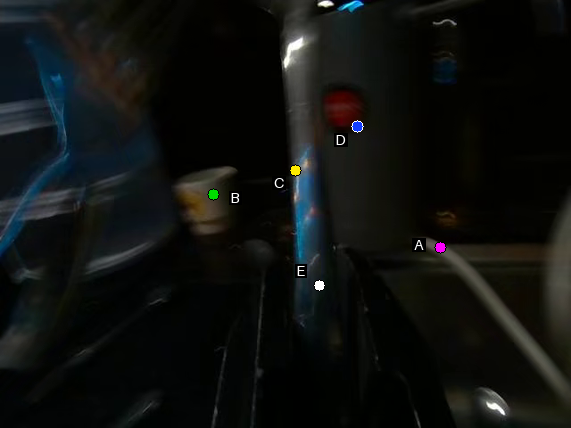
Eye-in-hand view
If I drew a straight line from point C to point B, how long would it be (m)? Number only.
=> 0.419
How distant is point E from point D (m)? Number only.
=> 0.284
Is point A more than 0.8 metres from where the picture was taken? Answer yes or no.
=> No
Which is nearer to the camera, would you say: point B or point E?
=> point E
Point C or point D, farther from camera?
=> point D
